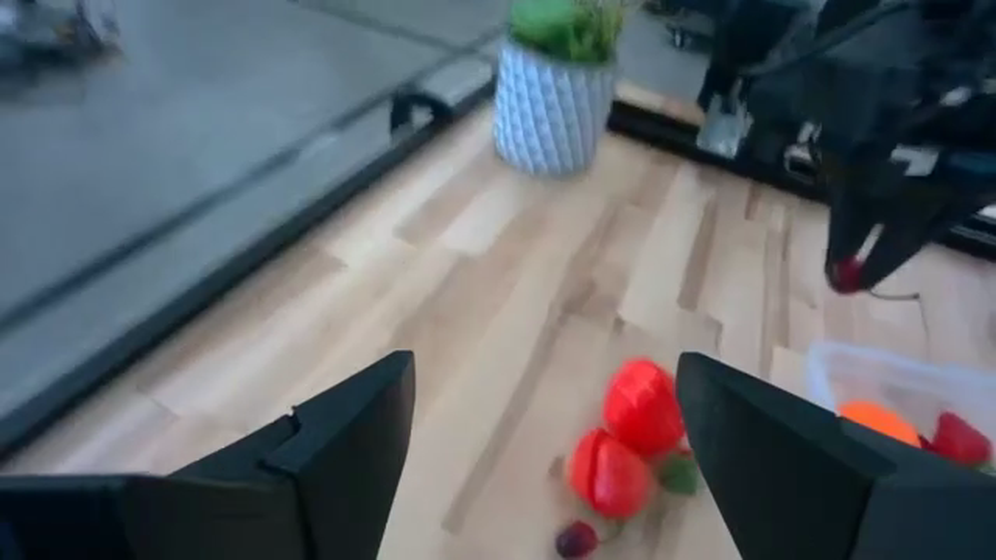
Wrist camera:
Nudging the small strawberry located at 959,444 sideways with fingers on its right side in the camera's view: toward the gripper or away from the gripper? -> toward the gripper
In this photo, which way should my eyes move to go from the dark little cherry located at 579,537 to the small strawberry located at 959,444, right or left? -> right
